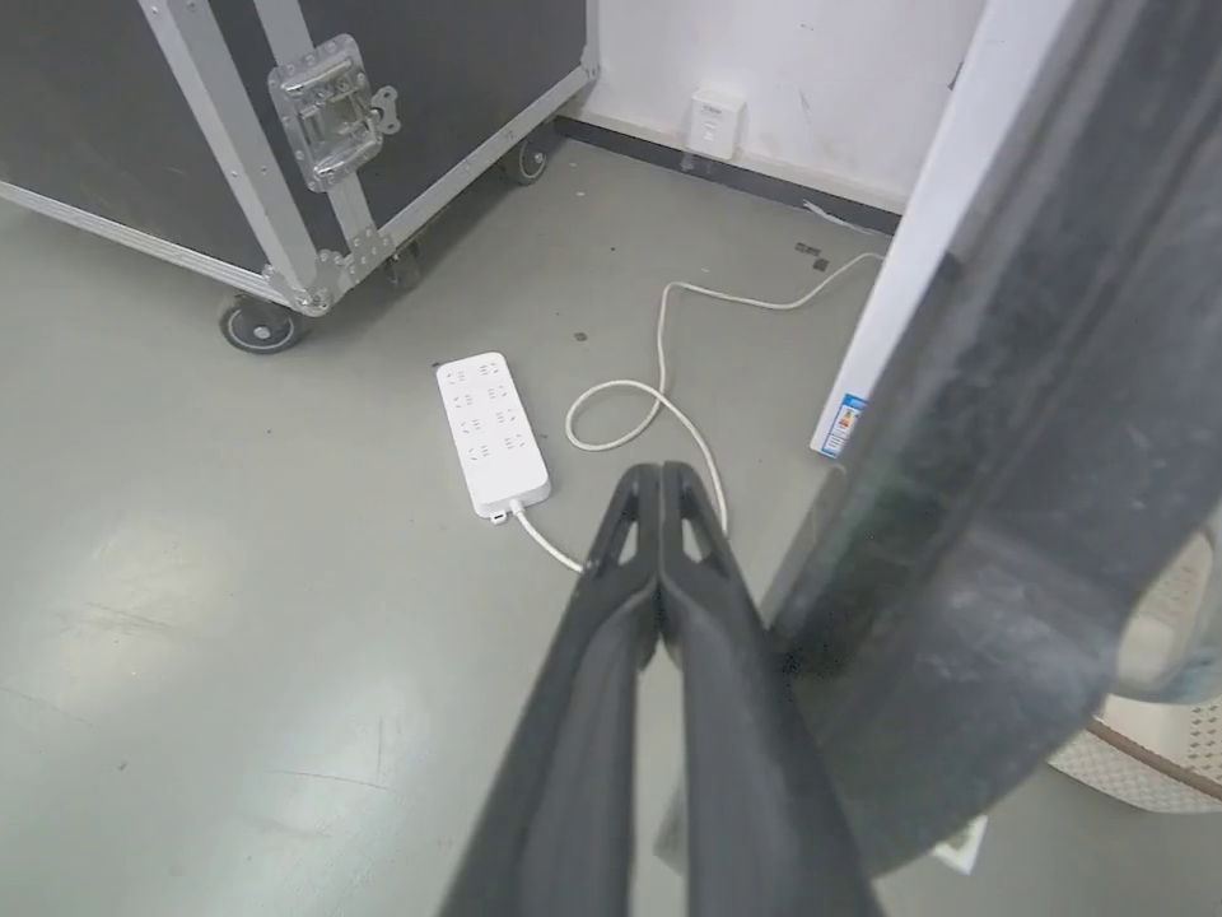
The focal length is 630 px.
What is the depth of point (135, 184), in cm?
66.7
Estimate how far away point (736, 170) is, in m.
1.157
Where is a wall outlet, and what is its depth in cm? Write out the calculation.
Location: (718, 110)
Opposite edges: (709, 157), (720, 91)
Apparent span = sqrt((720 - 709)**2 + (157 - 91)**2) = 67 px
Real span ~ 11.3 cm
Depth = focal length * real span / apparent span = 630 * 11.3 / 67 = 106.3 cm
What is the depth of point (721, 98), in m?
1.052
